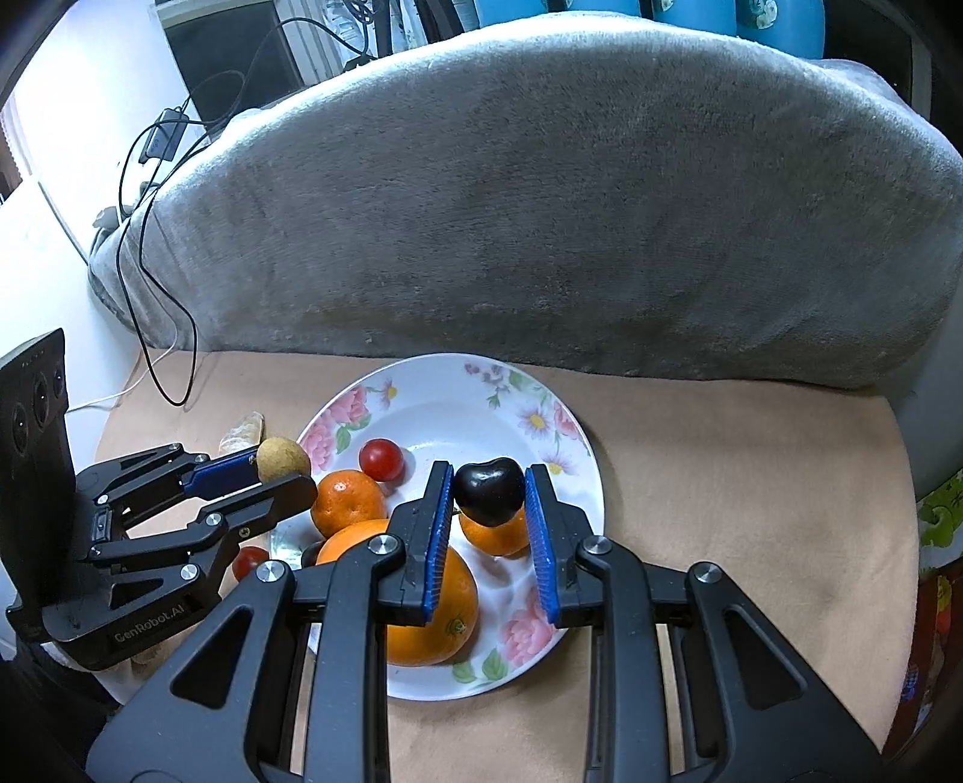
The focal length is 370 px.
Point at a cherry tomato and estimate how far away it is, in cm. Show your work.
Pixel: (380, 458)
Edge pixels: (382, 438), (382, 482)
Size in the image = 482 - 438 = 44 px
Physical size: about 2.4 cm
Distance from the camera = focal length * physical size / size in the image = 370 * 2.4 / 44 = 20.2 cm
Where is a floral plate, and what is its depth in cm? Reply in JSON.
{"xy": [541, 421], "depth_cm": 17.5}
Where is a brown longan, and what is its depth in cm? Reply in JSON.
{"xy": [283, 456], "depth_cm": 14.0}
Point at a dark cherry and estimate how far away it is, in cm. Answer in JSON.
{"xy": [487, 489], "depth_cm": 11.1}
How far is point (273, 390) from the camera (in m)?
0.275
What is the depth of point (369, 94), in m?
0.109
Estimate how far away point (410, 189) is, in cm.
14.4
